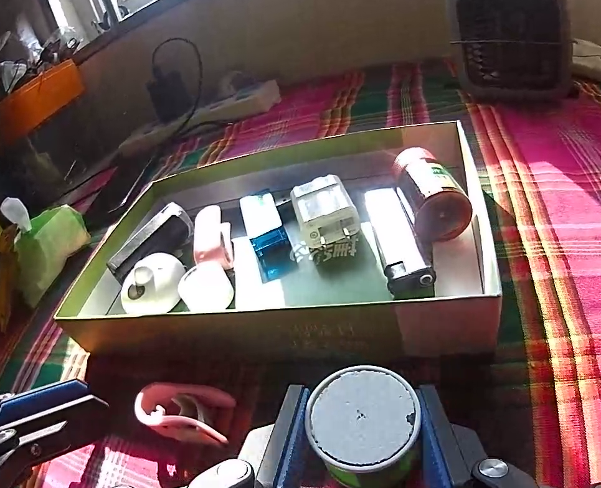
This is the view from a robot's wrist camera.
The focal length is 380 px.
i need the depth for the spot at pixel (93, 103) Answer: 63.3 cm.
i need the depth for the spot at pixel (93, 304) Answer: 23.2 cm.
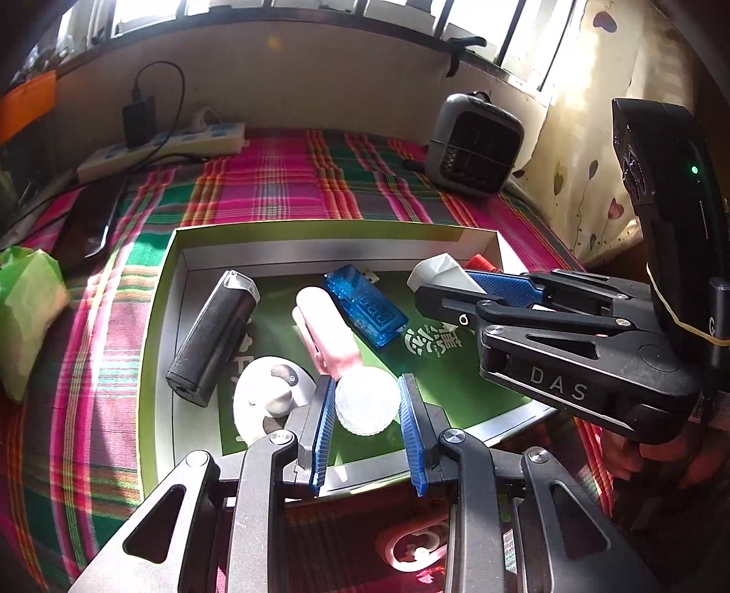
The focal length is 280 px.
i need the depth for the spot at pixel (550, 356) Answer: 6.9 cm.
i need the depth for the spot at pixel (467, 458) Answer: 6.7 cm.
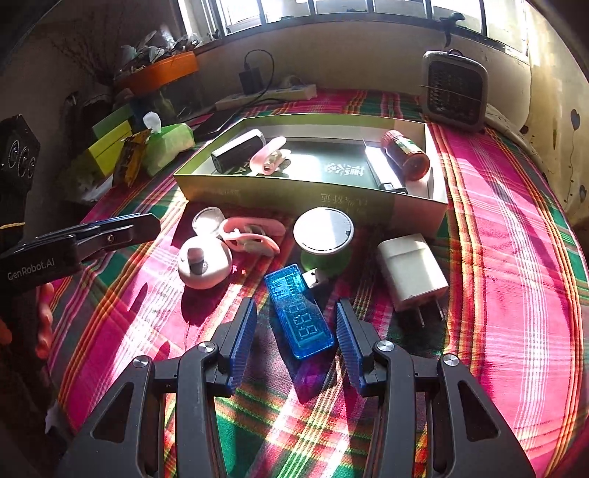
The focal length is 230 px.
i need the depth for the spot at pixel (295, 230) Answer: 13.0 cm.
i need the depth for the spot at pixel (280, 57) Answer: 43.5 cm.
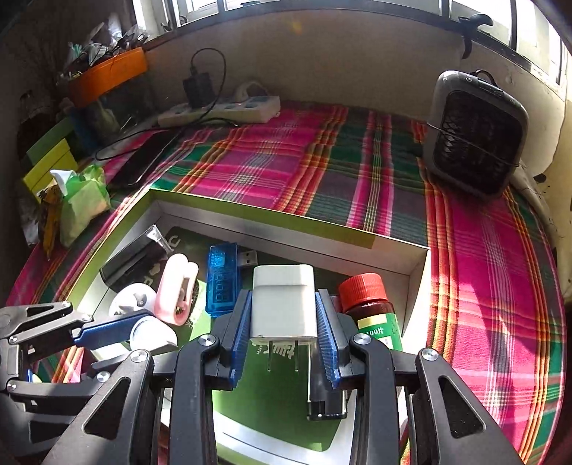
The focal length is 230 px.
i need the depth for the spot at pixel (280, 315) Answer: 10.4 cm.
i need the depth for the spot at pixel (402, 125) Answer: 32.0 cm.
